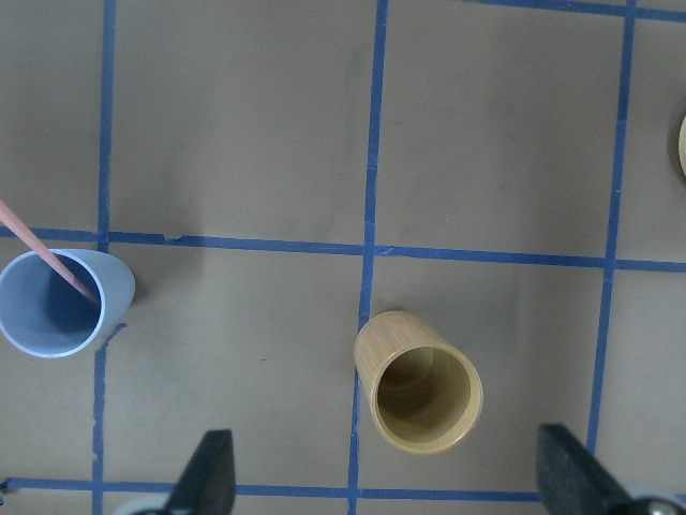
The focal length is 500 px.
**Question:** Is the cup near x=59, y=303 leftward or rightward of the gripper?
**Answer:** Left

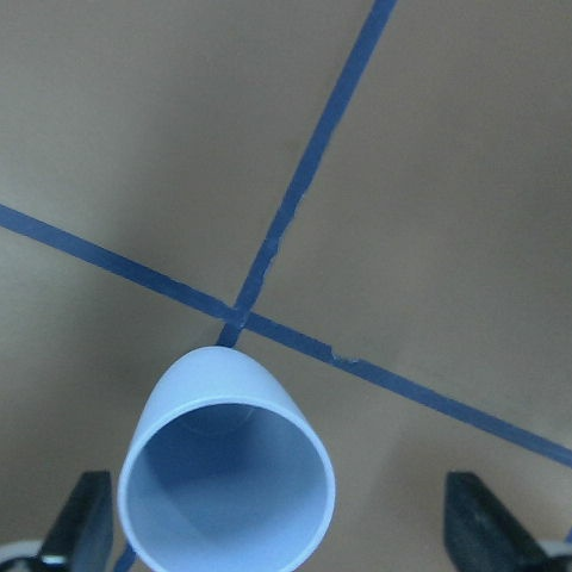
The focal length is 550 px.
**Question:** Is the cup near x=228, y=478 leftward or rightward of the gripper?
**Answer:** Left

